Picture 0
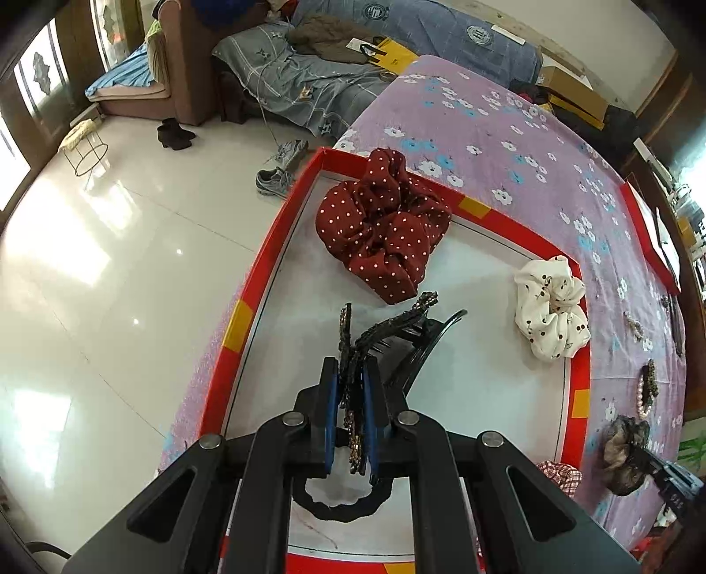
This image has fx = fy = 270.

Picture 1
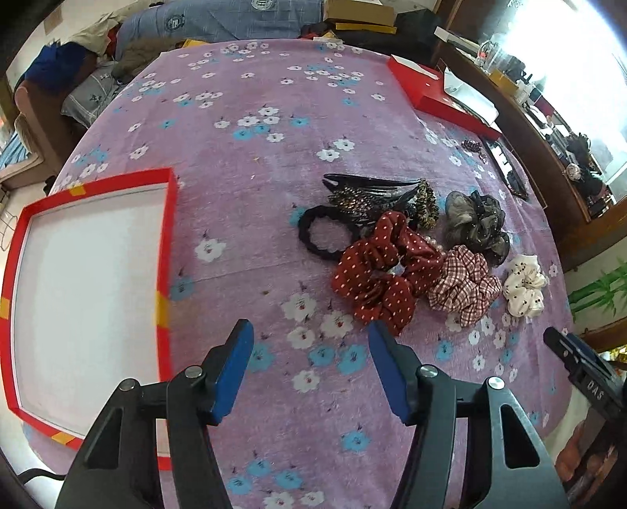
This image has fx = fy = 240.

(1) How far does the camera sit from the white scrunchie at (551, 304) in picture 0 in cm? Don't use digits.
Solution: seventeen centimetres
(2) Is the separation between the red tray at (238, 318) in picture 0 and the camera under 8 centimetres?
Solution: no
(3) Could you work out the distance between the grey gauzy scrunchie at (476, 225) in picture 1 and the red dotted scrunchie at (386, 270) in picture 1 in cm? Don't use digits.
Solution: thirteen centimetres
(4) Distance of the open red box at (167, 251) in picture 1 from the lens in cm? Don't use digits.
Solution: eighteen centimetres
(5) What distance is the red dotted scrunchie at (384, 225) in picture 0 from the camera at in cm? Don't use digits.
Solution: sixteen centimetres
